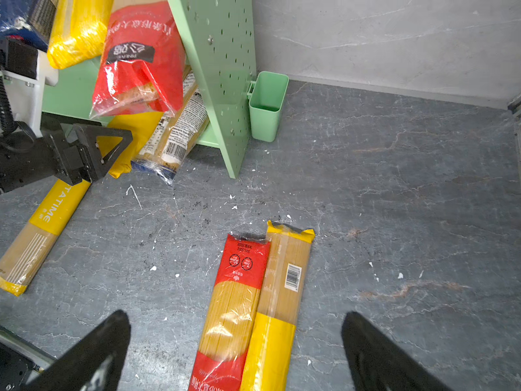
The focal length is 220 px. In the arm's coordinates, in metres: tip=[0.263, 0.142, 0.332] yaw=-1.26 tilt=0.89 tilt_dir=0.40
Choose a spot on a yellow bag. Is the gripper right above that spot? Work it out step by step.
Yellow bag: at (82, 17)
Going straight down, the gripper lands at: (259, 307)
Gap right in the picture ≈ -0.179 m
Gap up in the picture ≈ 0.272 m
Picture right, in the arm's axes = (cos(yaw), sin(yaw)) = (cos(-1.26), sin(-1.26)) = (0.306, -0.952)
Picture up, in the arm's axes = (-sin(yaw), cos(yaw)) = (0.952, 0.306)
Move = gap right × picture right + gap up × picture up = -0.179 × (0.306, -0.952) + 0.272 × (0.952, 0.306) = (0.204, 0.254) m
Target = tip + move = (0.263, 0.142) + (0.204, 0.254) = (0.467, 0.396) m
Length of the move = √(0.204² + 0.254²) = 0.326 m
Lined up (within 0.02 m)? 0.326 ≥ 0.02, so no
